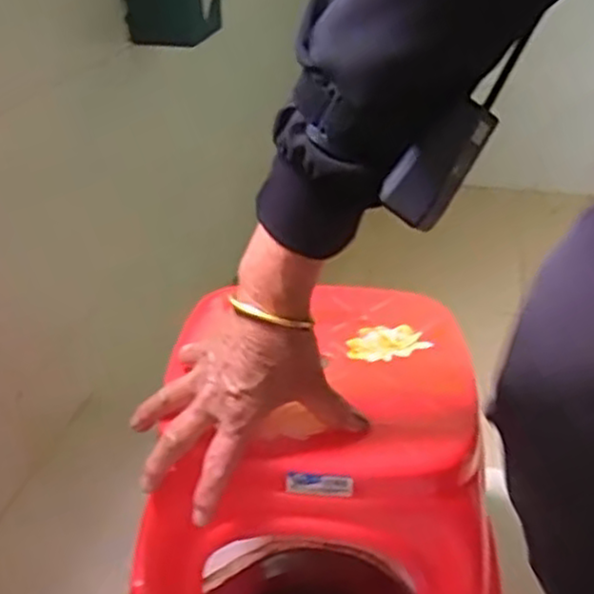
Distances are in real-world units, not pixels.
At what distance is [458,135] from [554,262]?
10.7 cm

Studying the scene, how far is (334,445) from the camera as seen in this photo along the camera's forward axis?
0.511 metres

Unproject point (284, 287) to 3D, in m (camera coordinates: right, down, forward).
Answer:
(-0.009, -0.006, 0.449)

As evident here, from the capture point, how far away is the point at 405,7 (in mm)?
320

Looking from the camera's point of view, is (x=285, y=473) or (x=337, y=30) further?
(x=285, y=473)

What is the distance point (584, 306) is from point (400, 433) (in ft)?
0.766

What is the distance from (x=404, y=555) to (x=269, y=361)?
0.572 ft

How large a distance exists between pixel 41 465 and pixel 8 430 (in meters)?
0.075

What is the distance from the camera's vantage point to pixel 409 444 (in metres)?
0.512

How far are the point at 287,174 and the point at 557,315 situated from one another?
0.578 feet

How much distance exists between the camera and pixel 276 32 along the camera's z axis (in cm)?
162.9

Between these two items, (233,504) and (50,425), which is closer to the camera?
(233,504)

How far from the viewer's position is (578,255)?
318 mm

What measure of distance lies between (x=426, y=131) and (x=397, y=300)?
28.7cm

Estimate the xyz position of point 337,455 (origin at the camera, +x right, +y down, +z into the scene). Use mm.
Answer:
(26, 108, 504)

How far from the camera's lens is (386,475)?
49.9 centimetres

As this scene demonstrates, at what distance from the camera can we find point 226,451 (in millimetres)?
482

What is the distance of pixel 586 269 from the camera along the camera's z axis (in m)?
0.315

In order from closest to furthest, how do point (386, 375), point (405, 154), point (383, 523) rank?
1. point (405, 154)
2. point (383, 523)
3. point (386, 375)

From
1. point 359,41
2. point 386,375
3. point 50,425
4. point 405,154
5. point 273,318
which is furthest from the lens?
point 50,425

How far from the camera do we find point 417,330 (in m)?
0.632

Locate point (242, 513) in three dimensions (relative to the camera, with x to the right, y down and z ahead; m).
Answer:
(-0.039, 0.152, 0.513)
